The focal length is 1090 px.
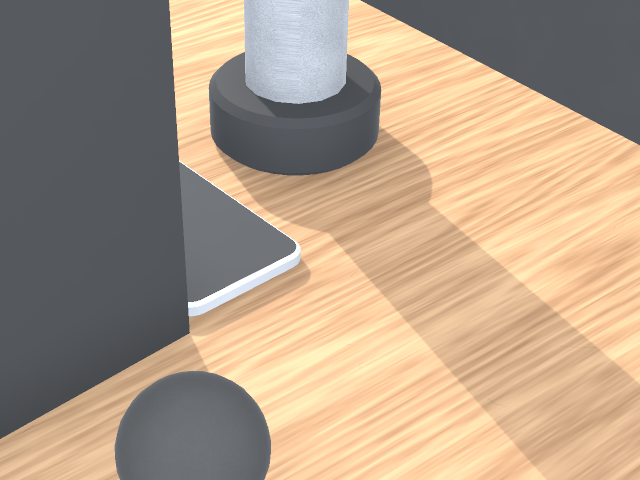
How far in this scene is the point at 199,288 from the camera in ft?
1.616

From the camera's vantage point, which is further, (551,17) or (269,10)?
(551,17)

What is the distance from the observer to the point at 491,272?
521mm

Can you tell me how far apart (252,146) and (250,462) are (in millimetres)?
242

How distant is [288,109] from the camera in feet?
1.879

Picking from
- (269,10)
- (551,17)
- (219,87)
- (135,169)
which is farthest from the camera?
(551,17)

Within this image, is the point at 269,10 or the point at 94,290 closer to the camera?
the point at 94,290

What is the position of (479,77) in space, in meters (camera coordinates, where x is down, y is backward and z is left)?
(-0.102, -0.683, -0.100)

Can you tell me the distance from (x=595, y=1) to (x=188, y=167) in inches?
12.22

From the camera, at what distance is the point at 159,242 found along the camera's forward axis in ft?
1.446

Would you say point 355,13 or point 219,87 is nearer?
point 219,87

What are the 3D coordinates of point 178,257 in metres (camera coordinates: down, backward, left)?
(0.007, -0.453, 0.059)

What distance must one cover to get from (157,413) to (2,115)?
112 mm

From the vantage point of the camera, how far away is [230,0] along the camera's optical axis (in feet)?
2.521

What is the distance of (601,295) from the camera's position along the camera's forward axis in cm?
50.8

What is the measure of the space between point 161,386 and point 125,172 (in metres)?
0.085

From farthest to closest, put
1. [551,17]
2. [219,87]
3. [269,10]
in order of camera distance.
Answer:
[551,17] → [219,87] → [269,10]

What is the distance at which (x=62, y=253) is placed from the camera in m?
0.406

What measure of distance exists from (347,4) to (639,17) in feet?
0.743

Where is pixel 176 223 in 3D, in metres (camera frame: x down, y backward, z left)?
(-0.007, -0.443, 0.058)

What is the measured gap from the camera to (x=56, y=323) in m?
0.420

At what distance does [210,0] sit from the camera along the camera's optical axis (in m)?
0.768

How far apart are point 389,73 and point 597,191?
0.167 meters
